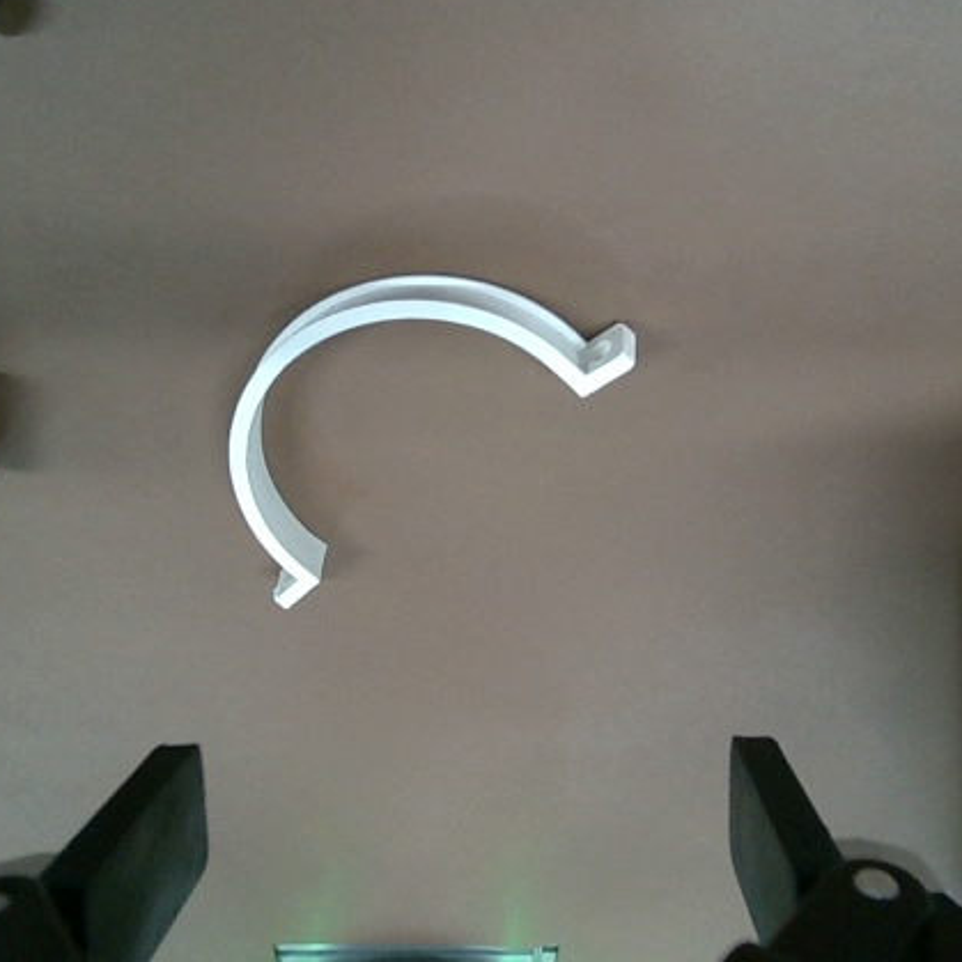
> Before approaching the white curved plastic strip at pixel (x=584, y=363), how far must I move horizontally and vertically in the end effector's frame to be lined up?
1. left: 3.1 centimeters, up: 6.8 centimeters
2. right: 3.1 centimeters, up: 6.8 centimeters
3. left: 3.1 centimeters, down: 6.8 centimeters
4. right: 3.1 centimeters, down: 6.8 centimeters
2. right: 3.1 centimeters, up: 6.8 centimeters
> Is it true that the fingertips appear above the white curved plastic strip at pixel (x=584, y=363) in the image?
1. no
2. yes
1. no
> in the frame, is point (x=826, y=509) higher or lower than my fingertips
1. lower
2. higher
2. higher
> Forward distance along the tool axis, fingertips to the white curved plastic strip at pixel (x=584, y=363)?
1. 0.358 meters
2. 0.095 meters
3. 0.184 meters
3. 0.184 meters
